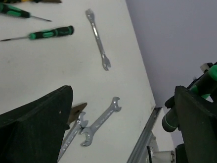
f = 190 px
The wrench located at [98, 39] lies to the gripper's left.
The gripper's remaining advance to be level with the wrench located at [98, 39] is 28.1 cm.
